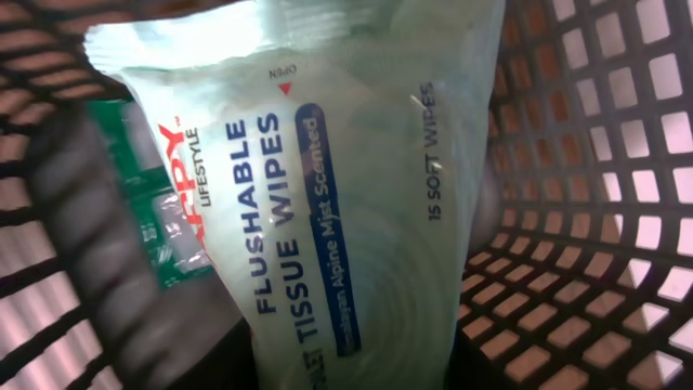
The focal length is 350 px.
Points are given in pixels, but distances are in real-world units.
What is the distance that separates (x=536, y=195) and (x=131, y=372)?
358mm

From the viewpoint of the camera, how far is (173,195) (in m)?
0.252

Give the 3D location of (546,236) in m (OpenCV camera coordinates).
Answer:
(0.173, 0.036, 0.306)

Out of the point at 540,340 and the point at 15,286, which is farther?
the point at 540,340

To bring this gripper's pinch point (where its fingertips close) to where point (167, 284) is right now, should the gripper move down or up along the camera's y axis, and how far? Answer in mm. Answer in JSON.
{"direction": "down", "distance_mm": 32}

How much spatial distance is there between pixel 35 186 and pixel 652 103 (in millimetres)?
400

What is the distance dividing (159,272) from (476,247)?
281 mm

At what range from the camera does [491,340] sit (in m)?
0.233

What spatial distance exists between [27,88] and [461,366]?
10.02 inches

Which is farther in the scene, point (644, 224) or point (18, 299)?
point (644, 224)

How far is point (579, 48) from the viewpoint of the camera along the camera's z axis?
244 millimetres

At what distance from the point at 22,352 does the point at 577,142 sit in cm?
37.6

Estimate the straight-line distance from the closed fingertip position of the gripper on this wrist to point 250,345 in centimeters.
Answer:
3.4

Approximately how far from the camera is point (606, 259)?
26.0 cm

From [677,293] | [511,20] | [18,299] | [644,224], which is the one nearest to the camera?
[18,299]

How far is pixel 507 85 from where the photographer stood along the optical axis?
0.997 feet

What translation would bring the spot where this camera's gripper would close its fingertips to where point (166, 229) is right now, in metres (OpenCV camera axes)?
(-0.131, -0.009, 0.158)

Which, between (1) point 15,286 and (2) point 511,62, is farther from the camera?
(2) point 511,62

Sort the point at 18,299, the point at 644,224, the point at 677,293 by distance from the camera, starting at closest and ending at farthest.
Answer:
1. the point at 18,299
2. the point at 677,293
3. the point at 644,224

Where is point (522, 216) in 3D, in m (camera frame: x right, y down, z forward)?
(0.165, 0.020, 0.333)

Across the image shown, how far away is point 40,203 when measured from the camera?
22.7 cm

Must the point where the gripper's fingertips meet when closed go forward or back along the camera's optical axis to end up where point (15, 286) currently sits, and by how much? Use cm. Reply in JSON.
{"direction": "forward", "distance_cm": 9.2}

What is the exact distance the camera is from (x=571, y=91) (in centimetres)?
26.0

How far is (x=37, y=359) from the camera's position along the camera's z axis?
0.183 meters

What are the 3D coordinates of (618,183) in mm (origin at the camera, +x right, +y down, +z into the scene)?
(197, -9, 254)

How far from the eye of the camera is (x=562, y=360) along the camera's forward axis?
20.1 cm

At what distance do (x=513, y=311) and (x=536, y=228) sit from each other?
98mm
